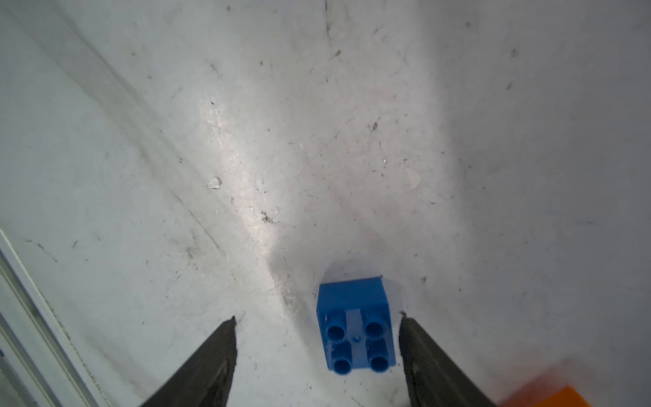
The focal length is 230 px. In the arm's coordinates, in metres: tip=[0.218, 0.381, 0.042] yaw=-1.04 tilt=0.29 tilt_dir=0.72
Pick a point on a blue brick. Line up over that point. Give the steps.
Blue brick: pixel (353, 315)
Going straight down, the gripper lands at: (321, 326)
Offset right in the image ≈ 0.014 m
Offset up in the image ≈ 0.004 m
Image right, in the arm's axes = (cos(yaw), sin(yaw)) = (cos(-1.04), sin(-1.04)) = (0.506, -0.862)
Image up, in the arm's axes = (-sin(yaw), cos(yaw)) = (0.862, 0.506)
Move = offset right * image right + offset up * image up = 0.014 * (0.506, -0.862) + 0.004 * (0.862, 0.506) = (0.011, -0.010) m
New position = tip + move = (0.218, 0.381) + (0.011, -0.010) = (0.229, 0.371) m
Length of the move = sqrt(0.011^2 + (-0.010)^2) = 0.015 m
Lined up to begin with (within 0.02 m)? 0.015 < 0.02, so yes
